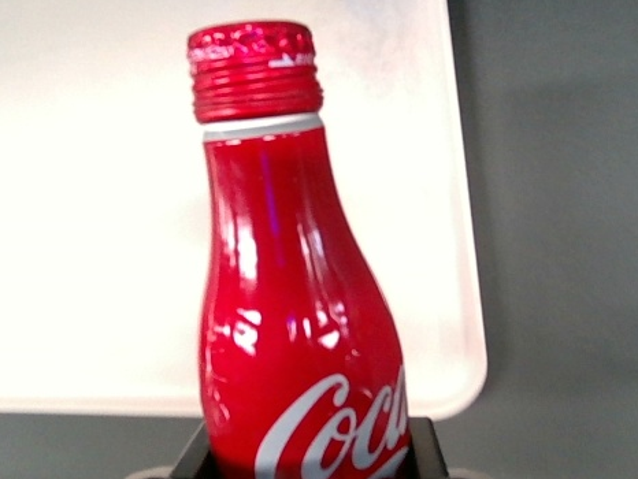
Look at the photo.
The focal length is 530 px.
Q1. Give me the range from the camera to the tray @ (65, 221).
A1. 31.3 centimeters

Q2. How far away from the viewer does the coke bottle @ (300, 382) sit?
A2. 10.8 centimeters

